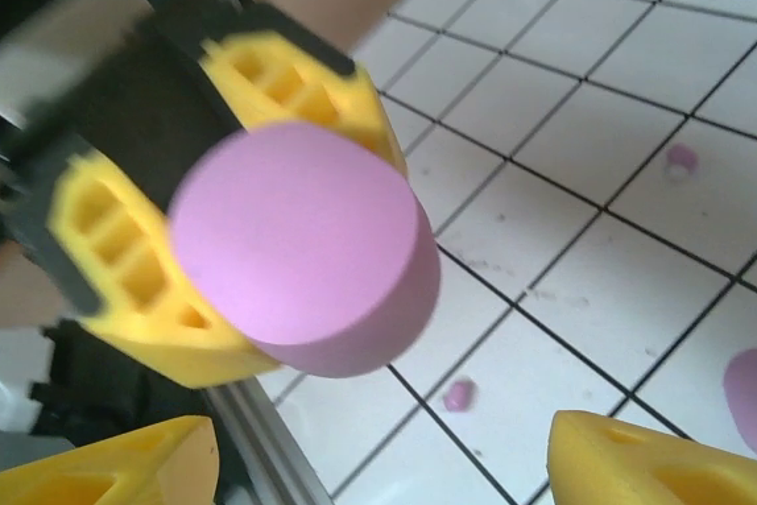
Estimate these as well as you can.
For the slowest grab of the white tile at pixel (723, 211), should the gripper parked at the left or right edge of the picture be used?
left
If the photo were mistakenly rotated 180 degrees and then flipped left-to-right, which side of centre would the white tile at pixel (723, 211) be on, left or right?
right
